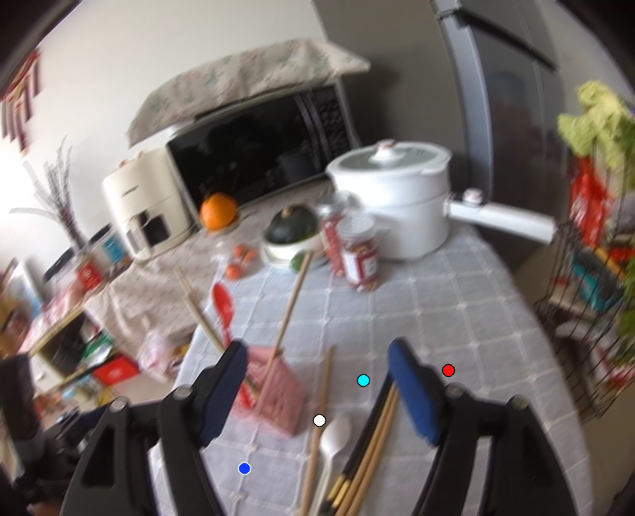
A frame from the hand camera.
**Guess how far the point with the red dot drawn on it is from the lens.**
Around 0.258 m.

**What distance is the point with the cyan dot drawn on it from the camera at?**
Around 0.286 m.

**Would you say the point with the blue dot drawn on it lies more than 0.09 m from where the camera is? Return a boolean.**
True

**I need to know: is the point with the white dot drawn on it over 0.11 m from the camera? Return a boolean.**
True

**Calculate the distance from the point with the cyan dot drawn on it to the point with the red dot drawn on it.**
Around 0.108 m.

